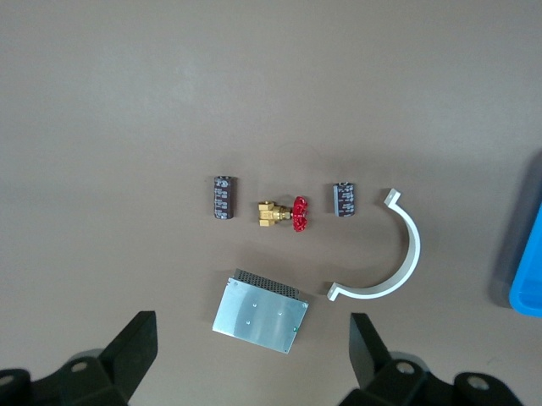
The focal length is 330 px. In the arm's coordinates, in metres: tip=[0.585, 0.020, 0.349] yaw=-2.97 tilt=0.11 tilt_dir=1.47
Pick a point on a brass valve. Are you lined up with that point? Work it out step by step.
Brass valve: pixel (272, 213)
Spot straight below the gripper: (273, 204)
Gap right in the picture ≈ -0.001 m
Gap up in the picture ≈ -0.012 m
Picture right, in the arm's axes = (cos(yaw), sin(yaw)) = (cos(-2.97), sin(-2.97)) = (-0.985, -0.171)
Picture up, in the arm's axes = (-sin(yaw), cos(yaw)) = (0.171, -0.985)
Move = gap right × picture right + gap up × picture up = -0.001 × (-0.985, -0.171) + (-0.012) × (0.171, -0.985) = (-0.001, 0.012) m
Target = tip + move = (0.585, 0.020) + (-0.001, 0.012) = (0.584, 0.032) m
Distance to move = √((-0.001)² + 0.012²) = 0.012 m
Lined up (within 0.02 m)? 0.012 < 0.02, so yes
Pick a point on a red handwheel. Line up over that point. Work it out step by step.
Red handwheel: pixel (300, 222)
Spot straight below the gripper: (273, 204)
Gap right in the picture ≈ 0.039 m
Gap up in the picture ≈ -0.021 m
Picture right, in the arm's axes = (cos(yaw), sin(yaw)) = (cos(-2.97), sin(-2.97)) = (-0.985, -0.171)
Picture up, in the arm's axes = (-sin(yaw), cos(yaw)) = (0.171, -0.985)
Move = gap right × picture right + gap up × picture up = 0.039 × (-0.985, -0.171) + (-0.021) × (0.171, -0.985) = (-0.042, 0.014) m
Target = tip + move = (0.585, 0.020) + (-0.042, 0.014) = (0.543, 0.034) m
Distance to move = √((-0.042)² + 0.014²) = 0.044 m
Lined up already (within 0.02 m)? 0.044 ≥ 0.02, so no
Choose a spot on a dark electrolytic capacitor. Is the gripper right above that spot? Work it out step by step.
Dark electrolytic capacitor: pixel (343, 190)
Spot straight below the gripper: (273, 204)
Gap right in the picture ≈ 0.102 m
Gap up in the picture ≈ 0.021 m
Picture right, in the arm's axes = (cos(yaw), sin(yaw)) = (cos(-2.97), sin(-2.97)) = (-0.985, -0.171)
Picture up, in the arm's axes = (-sin(yaw), cos(yaw)) = (0.171, -0.985)
Move = gap right × picture right + gap up × picture up = 0.102 × (-0.985, -0.171) + 0.021 × (0.171, -0.985) = (-0.097, -0.038) m
Target = tip + move = (0.585, 0.020) + (-0.097, -0.038) = (0.488, -0.018) m
Distance to move = √((-0.097)² + (-0.038)²) = 0.104 m
Lined up (within 0.02 m)? 0.104 ≥ 0.02, so no
